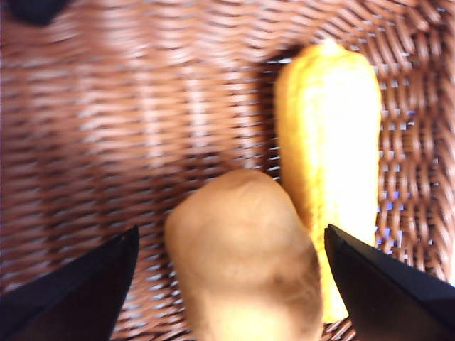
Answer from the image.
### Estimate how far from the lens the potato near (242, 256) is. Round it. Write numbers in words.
twelve centimetres

